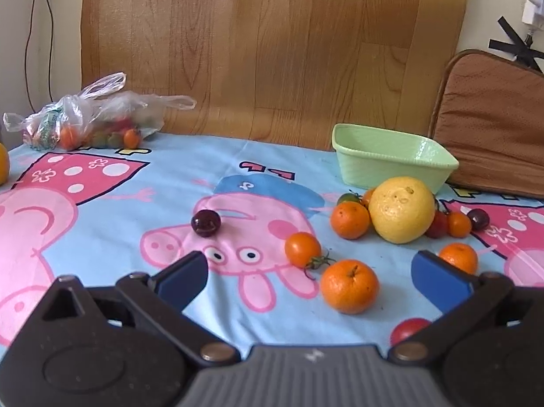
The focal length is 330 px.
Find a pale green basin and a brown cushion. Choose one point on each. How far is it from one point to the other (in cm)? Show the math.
Pale green basin: at (393, 164), depth ≈ 39.7 cm
Brown cushion: at (510, 131), depth ≈ 57.5 cm
Gap in the image plane ≈ 31.1 cm
Depth gap = 57.5 - 39.7 = 17.8 cm
Distance = sqrt(gap in the image plane^2 + depth gap^2) = sqrt(31.1^2 + 17.8^2) = 35.8 cm
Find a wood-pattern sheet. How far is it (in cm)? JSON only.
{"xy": [271, 8], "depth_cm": 51.0}
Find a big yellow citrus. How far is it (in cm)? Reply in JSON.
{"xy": [402, 209], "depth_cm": 29.2}
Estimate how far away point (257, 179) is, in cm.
41.6
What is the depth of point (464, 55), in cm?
53.5
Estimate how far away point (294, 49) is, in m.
0.542
